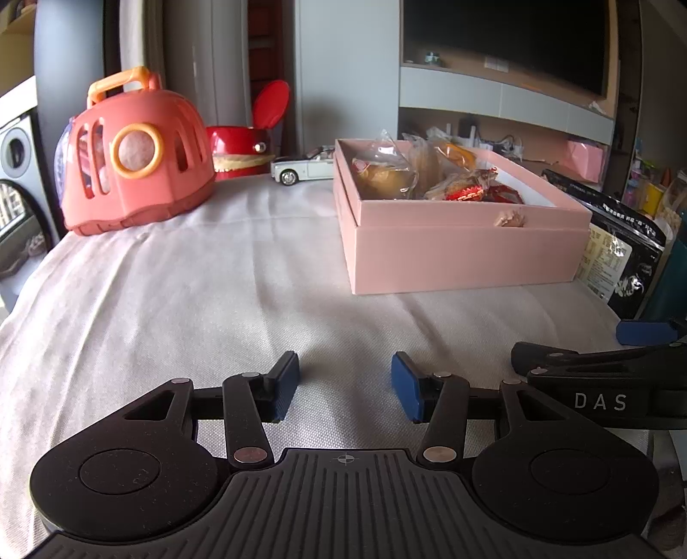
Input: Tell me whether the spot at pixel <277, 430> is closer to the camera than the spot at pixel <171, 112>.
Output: Yes
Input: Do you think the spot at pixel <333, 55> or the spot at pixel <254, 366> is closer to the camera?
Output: The spot at pixel <254, 366>
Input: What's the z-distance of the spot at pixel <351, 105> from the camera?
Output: 49.3 in
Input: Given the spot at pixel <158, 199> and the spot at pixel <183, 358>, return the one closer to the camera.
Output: The spot at pixel <183, 358>
